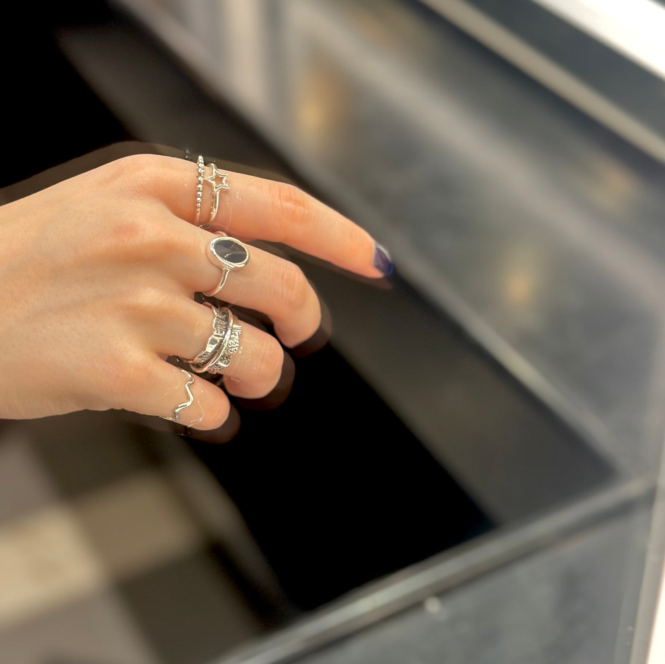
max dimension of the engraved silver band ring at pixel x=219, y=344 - 1.8 cm.
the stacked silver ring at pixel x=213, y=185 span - 1.9 cm.
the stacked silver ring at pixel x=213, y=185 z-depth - 31.1 cm.
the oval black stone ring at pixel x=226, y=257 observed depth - 29.7 cm.
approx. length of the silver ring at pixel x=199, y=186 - 2.0 cm.
